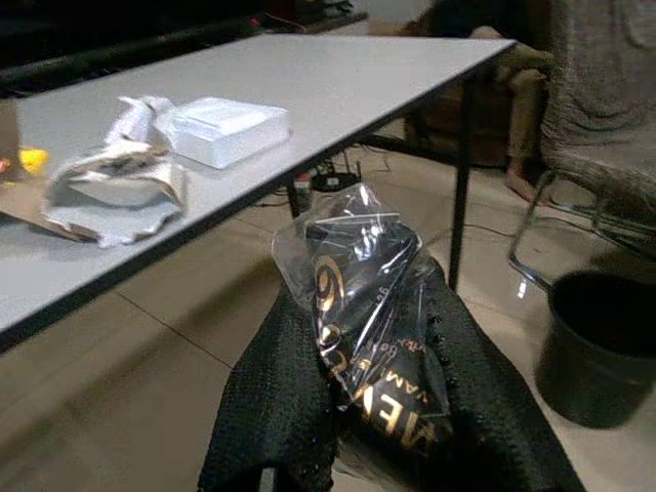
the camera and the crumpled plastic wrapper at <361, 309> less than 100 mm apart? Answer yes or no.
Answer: Yes.
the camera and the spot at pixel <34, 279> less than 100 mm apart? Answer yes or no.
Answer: No.
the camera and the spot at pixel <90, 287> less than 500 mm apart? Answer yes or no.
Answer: Yes.
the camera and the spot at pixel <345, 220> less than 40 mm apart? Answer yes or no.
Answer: No.
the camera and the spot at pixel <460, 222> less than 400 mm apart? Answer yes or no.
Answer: No.
